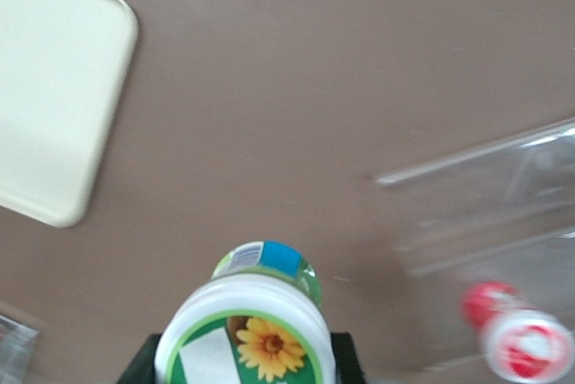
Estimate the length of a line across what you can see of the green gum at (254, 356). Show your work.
Real size ≈ 5.1 cm
Opposite edges: (156, 376), (330, 341)
Apparent size = sqrt((330 - 156)^2 + (376 - 341)^2) = 177 px
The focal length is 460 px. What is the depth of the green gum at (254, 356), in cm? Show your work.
Depth = focal length * real size / apparent size = 460 * 5.1 / 177 = 13.3 cm
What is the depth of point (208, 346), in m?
0.13
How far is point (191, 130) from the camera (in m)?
0.51
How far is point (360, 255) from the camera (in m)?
0.52
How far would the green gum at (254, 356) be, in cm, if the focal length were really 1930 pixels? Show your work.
Depth = focal length * real size / apparent size = 1930 * 5.1 / 177 = 55.6 cm
